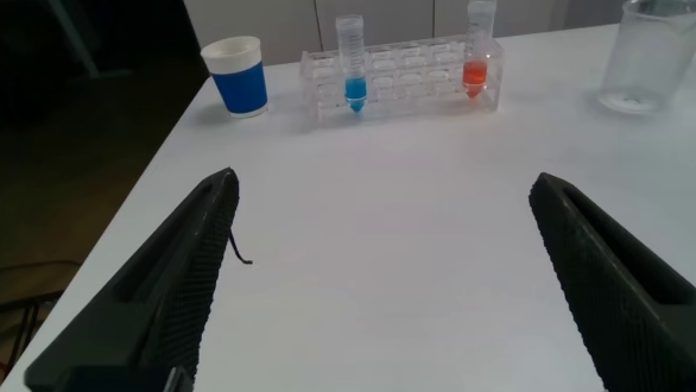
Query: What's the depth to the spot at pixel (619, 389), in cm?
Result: It's roughly 7.7 cm from the lens.
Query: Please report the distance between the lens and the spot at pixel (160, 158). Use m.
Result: The depth is 0.476 m.
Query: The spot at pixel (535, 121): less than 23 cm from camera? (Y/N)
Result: N
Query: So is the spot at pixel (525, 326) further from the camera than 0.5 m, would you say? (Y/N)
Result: N
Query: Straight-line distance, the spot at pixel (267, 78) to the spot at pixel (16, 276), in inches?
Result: Just about 60.2 in.
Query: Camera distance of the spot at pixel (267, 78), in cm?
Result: About 62.7 cm from the camera.
